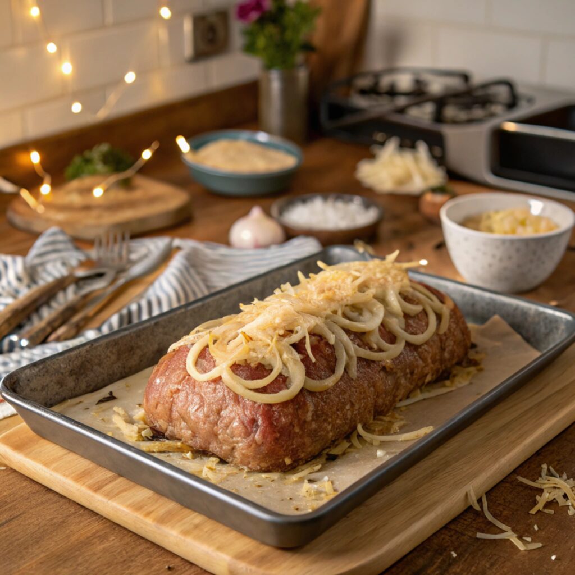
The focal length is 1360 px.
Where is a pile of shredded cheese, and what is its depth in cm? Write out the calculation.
Pixel: (316, 315)
Opposite edges: (188, 364), (448, 300)
Apparent size = √((448 − 188)² + (364 − 300)²) = 268 px
Physical size ≈ 19.2 cm
Depth = focal length × physical size / apparent size = 1360 × 19.2 / 268 = 97.4 cm
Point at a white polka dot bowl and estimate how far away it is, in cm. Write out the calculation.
Pixel: (505, 249)
Opposite edges: (443, 235), (565, 247)
Apparent size = √((565 − 443)² + (247 − 235)²) = 123 px
Physical size ≈ 10.8 cm
Depth = focal length × physical size / apparent size = 1360 × 10.8 / 123 = 119.4 cm
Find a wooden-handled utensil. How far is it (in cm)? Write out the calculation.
Pixel: (109, 293)
Opposite edges: (47, 340), (171, 245)
Apparent size = √((171 − 47)² + (340 − 245)²) = 156 px
Physical size ≈ 13.6 cm
Depth = focal length × physical size / apparent size = 1360 × 13.6 / 156 = 118.6 cm
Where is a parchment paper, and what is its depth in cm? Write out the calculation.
Pixel: (345, 464)
Opposite edges: (55, 409), (539, 354)
Apparent size = √((539 − 55)² + (409 − 354)²) = 487 px
Physical size ≈ 35.5 cm
Depth = focal length × physical size / apparent size = 1360 × 35.5 / 487 = 99.1 cm
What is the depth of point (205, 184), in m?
1.477
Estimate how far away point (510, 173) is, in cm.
146.3
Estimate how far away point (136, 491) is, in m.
0.912
